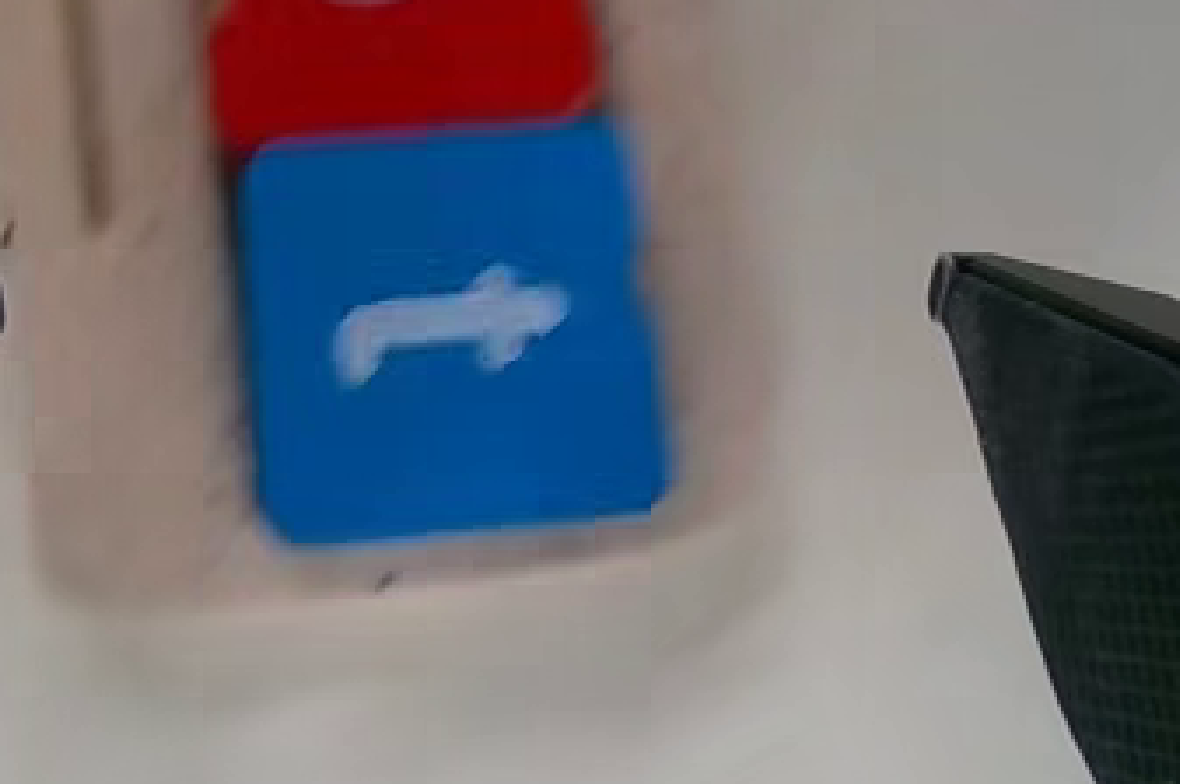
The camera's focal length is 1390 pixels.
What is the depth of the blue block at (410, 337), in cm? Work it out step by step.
Actual size ~ 3.0 cm
Edges: (248, 351), (646, 319)
Size in pixels = sqrt((646 - 248)**2 + (351 - 319)**2) = 399 px
Depth = focal length * actual size / size in pixels = 1390 * 3.0 / 399 = 10.5 cm
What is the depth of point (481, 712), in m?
0.115
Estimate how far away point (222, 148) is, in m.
0.115
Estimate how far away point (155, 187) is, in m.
0.116
